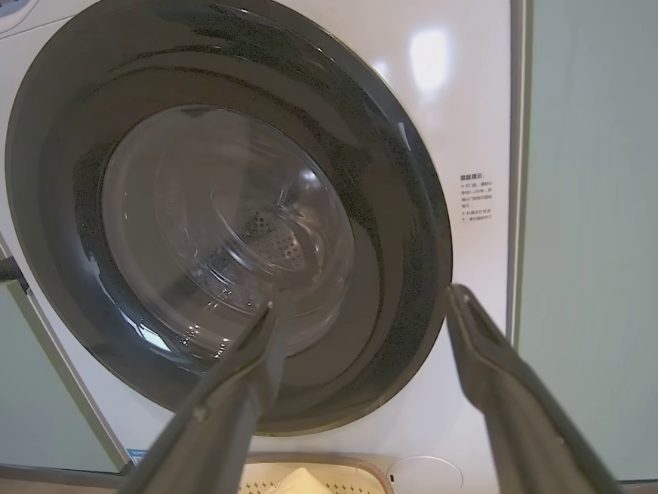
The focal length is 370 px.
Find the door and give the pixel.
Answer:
[62,168]

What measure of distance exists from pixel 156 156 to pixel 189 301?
183 mm

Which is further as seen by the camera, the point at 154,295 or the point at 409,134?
the point at 154,295

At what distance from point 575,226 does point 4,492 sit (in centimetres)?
116.5

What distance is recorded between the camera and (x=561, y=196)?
32.1 centimetres

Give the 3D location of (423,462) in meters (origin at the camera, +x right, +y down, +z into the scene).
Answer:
(0.133, 0.306, 0.502)

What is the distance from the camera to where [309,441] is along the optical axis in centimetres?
52.5

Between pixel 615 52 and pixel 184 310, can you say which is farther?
pixel 184 310

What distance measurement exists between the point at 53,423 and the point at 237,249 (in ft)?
1.598

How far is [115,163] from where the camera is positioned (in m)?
0.407

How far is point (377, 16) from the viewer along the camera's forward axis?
0.292m

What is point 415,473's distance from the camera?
1.696ft

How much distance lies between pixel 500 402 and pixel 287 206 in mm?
350

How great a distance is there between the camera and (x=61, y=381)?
57.9 cm

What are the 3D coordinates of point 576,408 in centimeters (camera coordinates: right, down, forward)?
(30.6, 20.1, 41.9)

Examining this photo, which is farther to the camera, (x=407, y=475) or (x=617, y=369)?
(x=407, y=475)

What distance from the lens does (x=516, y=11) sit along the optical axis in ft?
0.885

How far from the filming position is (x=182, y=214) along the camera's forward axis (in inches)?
17.17
